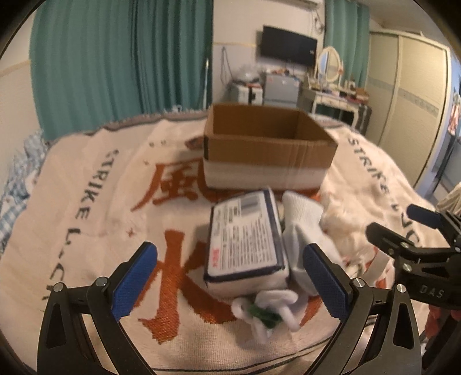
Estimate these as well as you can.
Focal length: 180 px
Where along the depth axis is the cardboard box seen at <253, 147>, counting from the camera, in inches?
9.4
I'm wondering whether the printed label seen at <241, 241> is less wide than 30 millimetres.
No
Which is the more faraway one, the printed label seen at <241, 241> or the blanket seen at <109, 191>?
blanket
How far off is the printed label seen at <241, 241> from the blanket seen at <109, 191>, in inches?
12.1
